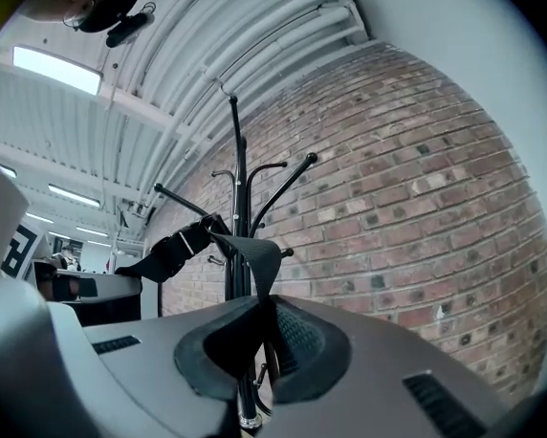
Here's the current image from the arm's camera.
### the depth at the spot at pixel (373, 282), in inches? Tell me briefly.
Looks like 13.6 inches.

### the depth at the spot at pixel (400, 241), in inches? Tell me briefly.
Looks like 13.1 inches.

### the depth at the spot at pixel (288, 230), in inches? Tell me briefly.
Looks like 21.9 inches.

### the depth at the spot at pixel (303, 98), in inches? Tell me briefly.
Looks like 28.3 inches.

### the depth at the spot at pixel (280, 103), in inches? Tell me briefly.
Looks like 32.9 inches.

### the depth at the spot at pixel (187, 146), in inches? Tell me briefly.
Looks like 50.5 inches.

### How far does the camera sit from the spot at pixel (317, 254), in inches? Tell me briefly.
About 18.3 inches.

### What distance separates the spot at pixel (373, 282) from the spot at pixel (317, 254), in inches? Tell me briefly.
Just about 7.5 inches.

